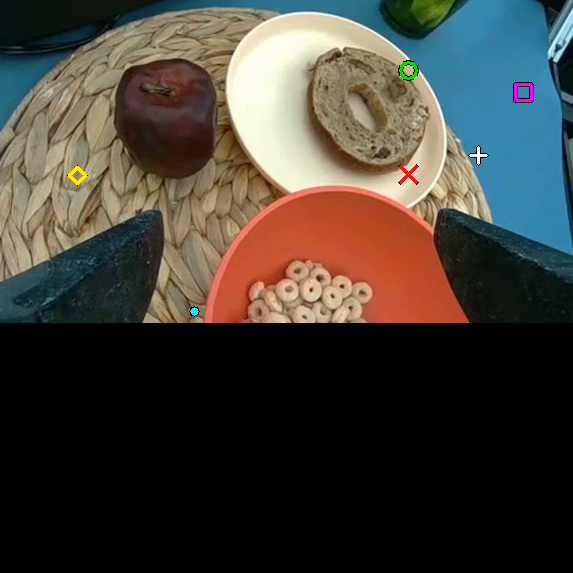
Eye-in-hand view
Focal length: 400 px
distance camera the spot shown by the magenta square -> 44.5cm
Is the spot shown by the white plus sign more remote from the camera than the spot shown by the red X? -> yes
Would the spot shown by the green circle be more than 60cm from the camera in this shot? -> no
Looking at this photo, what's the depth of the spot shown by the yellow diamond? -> 24.1cm
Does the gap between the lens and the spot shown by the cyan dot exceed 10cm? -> yes
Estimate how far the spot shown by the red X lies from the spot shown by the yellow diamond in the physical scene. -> 23.4cm
